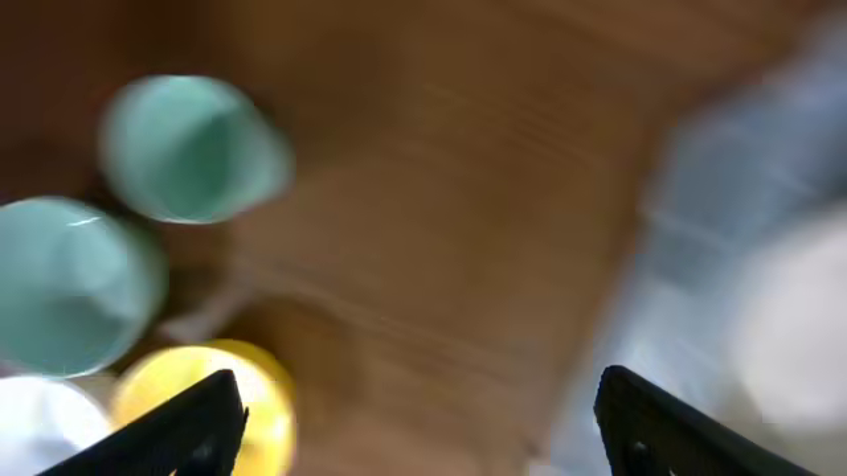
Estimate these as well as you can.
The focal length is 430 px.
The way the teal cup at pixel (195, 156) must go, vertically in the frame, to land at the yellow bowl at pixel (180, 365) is down.
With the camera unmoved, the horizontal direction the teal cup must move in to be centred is right.
